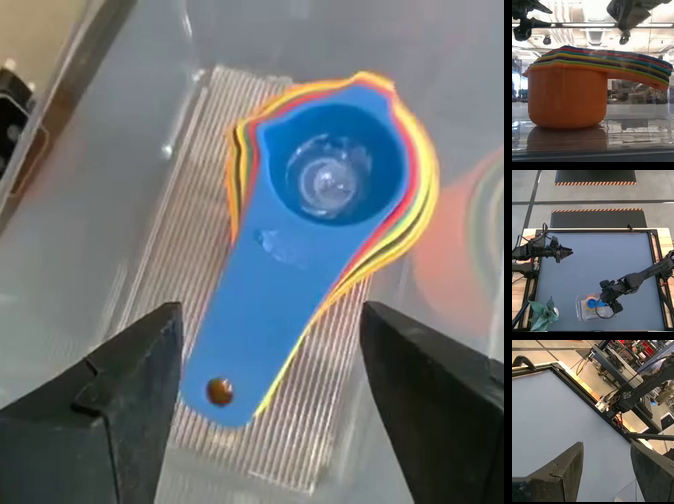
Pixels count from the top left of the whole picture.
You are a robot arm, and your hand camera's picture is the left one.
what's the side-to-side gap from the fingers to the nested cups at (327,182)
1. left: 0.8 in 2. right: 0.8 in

2.

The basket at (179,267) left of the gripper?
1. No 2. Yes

2.

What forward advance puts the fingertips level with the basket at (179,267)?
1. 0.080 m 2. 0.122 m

2.

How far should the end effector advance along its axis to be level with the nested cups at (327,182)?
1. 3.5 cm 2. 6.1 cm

2.

